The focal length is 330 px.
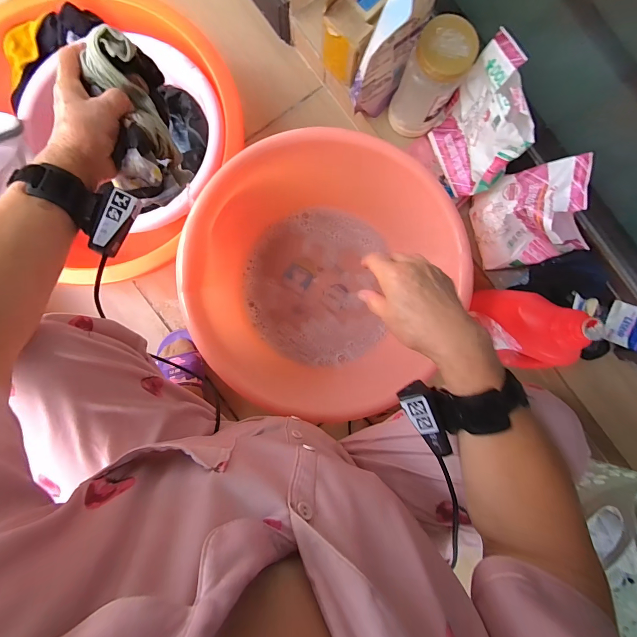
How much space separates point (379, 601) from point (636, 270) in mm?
752

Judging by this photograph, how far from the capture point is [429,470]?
0.374 meters

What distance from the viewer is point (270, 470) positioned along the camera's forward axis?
265mm

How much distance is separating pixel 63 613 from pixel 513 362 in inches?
29.33

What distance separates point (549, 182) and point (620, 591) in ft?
2.556

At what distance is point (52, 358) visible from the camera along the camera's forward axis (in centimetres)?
31.4

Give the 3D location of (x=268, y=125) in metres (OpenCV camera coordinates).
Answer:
(-0.115, -0.440, 0.750)

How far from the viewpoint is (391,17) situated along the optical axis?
17.91 inches

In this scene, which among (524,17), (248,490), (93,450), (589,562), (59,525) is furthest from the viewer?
(524,17)

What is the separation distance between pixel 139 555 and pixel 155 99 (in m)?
0.448

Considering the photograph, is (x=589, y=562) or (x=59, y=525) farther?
(x=589, y=562)

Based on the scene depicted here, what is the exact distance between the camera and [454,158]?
2.039 ft

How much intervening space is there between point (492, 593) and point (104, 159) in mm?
521

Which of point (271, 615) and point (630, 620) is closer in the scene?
point (271, 615)

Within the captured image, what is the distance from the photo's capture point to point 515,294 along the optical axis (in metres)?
0.558

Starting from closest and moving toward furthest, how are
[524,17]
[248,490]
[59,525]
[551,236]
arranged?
1. [59,525]
2. [248,490]
3. [551,236]
4. [524,17]

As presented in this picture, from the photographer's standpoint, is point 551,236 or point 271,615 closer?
point 271,615

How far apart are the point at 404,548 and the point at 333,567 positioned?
0.210ft

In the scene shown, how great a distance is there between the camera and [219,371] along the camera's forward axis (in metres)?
0.545

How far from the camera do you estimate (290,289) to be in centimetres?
72.3

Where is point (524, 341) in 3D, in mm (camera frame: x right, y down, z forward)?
(341, 39, 545)

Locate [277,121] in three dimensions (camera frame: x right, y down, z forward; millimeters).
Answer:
(-94, -449, 749)

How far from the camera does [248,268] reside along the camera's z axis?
2.340 ft
